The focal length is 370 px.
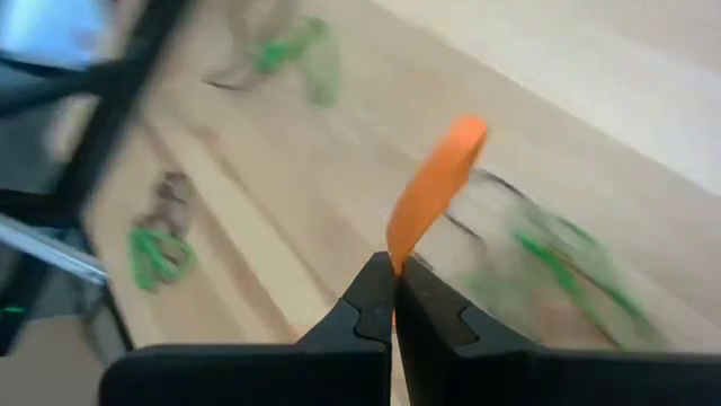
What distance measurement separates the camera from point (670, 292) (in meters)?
0.170

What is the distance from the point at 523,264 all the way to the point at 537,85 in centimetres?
10.4

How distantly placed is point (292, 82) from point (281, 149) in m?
0.059

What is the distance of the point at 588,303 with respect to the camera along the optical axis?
18.4 centimetres

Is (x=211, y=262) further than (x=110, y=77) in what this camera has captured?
No

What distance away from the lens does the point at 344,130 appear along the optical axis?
0.283m

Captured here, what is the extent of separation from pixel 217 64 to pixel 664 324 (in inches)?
16.22

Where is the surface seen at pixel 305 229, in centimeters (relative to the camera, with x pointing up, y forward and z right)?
(-1.9, 29.1, -4.4)

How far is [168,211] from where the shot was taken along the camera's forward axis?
0.393 metres

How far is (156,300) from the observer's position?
386 mm

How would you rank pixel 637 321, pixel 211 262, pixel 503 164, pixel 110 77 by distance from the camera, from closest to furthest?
1. pixel 637 321
2. pixel 503 164
3. pixel 211 262
4. pixel 110 77

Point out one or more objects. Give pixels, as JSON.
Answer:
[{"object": "thin floppy orange rubber band", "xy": [434, 188]}]

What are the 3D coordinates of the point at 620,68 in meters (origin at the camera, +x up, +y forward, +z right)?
(0.072, 0.192, 0.138)

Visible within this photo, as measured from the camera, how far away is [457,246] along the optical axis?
0.739 feet

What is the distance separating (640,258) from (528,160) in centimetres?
7.3

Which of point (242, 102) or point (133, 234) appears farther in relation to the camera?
point (133, 234)

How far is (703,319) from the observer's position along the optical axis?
163 mm

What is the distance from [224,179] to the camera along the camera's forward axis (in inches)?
13.79
